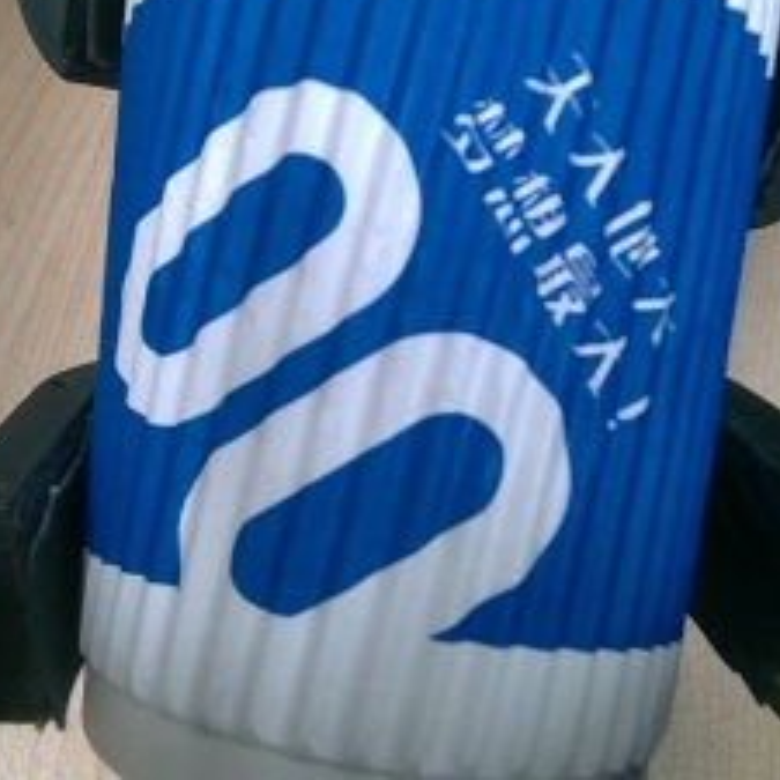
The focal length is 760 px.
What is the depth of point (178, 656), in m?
0.061
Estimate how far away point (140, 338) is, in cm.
6.3
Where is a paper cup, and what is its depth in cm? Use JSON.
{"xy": [442, 130], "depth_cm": 5.5}
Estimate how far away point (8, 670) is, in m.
0.067
